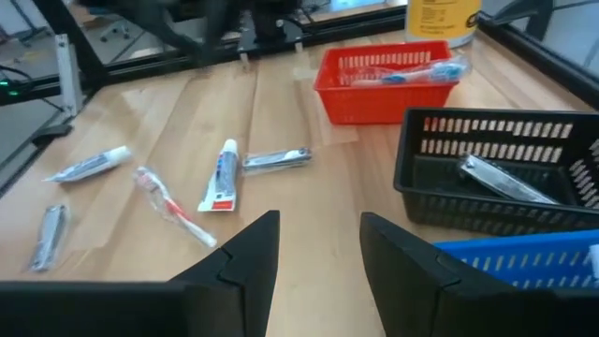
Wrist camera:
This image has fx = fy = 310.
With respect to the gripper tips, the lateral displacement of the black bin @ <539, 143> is 21 cm to the right.
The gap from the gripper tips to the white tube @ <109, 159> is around 37 cm.
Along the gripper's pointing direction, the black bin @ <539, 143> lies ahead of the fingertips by 17 cm.
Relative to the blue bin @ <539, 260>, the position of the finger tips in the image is higher.
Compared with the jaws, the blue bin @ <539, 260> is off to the right.
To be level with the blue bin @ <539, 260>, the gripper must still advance 5 cm.
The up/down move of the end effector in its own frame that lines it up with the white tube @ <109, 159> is 7 cm down.
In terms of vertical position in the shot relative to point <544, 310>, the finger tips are further up.
